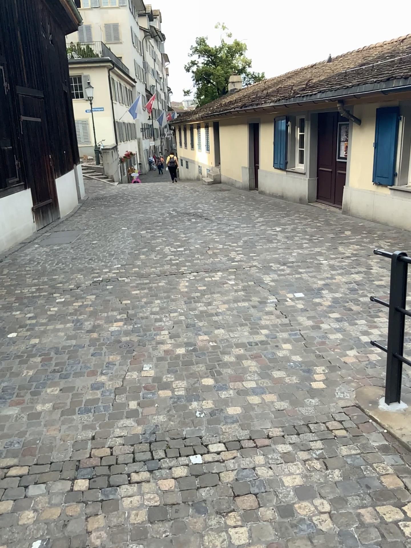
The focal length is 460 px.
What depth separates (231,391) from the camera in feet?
10.3

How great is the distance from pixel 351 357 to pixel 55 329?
2.61 meters

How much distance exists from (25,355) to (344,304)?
3009 millimetres

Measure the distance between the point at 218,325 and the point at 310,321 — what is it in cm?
85

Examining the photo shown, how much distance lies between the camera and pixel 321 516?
2.02 meters

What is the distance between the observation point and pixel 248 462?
240 cm

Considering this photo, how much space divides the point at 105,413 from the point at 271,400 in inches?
42.7

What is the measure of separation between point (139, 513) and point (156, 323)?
7.63 feet

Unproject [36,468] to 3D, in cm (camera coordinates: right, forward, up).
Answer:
(-89, 241, -106)

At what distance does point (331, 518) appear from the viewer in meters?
2.00

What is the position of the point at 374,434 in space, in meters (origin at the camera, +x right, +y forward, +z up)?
(0.97, 2.61, -0.95)

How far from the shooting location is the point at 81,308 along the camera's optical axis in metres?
4.76

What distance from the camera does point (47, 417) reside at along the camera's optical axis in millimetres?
2877

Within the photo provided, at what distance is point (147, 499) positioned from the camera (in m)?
2.17

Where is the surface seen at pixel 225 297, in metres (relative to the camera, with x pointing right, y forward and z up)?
(0.22, 4.91, -0.32)

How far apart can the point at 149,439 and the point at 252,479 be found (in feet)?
2.18

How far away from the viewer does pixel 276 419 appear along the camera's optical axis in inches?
110

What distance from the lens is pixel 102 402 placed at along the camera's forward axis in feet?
9.94
